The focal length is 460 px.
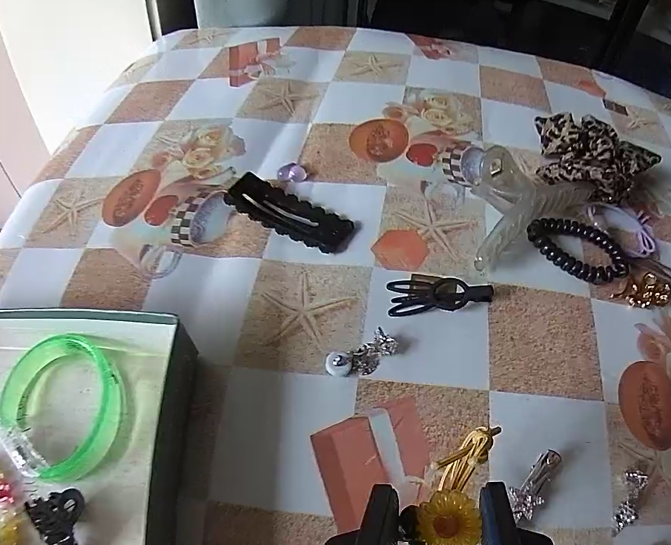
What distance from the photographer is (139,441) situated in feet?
0.633

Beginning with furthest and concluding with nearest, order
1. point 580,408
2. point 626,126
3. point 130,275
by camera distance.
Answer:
point 626,126
point 130,275
point 580,408

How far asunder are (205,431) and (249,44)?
383 millimetres

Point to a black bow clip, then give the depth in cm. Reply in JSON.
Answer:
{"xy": [434, 296], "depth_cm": 23.3}

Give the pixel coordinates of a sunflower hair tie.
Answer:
[450,523]

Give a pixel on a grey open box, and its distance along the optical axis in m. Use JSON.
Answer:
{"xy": [167, 407], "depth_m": 0.177}

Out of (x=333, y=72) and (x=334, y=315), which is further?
(x=333, y=72)

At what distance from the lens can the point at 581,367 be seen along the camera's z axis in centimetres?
20.9

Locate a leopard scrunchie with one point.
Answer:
(591, 158)

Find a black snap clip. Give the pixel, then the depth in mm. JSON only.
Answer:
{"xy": [290, 214], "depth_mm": 271}

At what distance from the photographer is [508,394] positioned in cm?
20.3

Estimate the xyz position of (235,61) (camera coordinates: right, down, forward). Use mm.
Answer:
(-103, -204, 401)

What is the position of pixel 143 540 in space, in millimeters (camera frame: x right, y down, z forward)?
(-78, 92, 139)

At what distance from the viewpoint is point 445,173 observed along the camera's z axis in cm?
29.6

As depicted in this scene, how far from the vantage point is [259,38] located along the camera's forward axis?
0.432m

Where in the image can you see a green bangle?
(63,407)

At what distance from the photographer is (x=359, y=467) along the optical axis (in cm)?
18.6

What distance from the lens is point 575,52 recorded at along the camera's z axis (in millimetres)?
737

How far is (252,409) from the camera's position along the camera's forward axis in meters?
0.205

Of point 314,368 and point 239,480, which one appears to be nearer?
point 239,480

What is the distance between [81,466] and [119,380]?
0.048 metres

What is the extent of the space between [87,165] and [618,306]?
0.389 metres

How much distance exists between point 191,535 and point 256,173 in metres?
0.220
